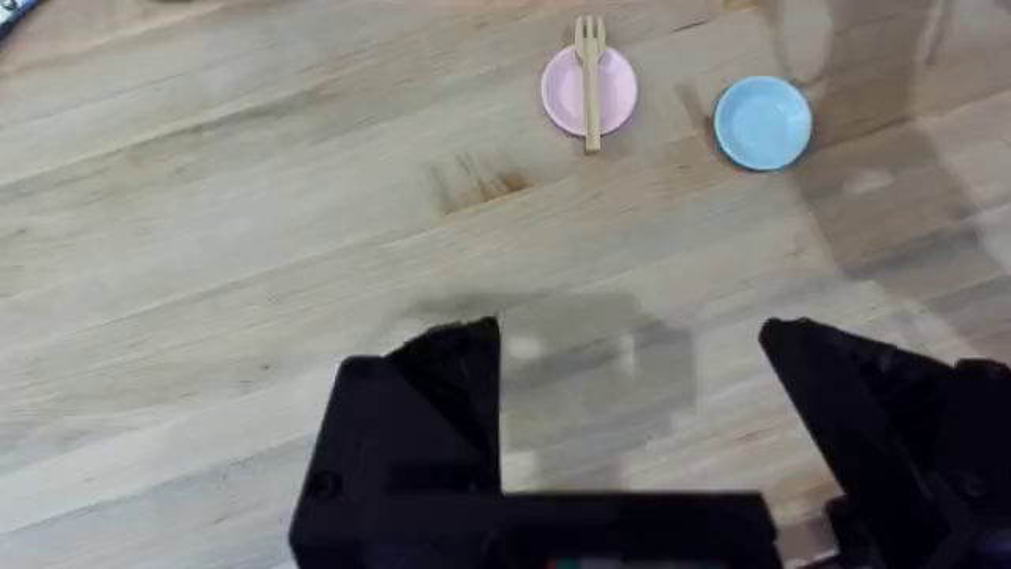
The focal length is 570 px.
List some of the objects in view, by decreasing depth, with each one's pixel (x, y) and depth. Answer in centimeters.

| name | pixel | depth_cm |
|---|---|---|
| pink plate | [561, 89] | 48.1 |
| blue plate | [762, 122] | 48.1 |
| wooden fork | [590, 30] | 47.6 |

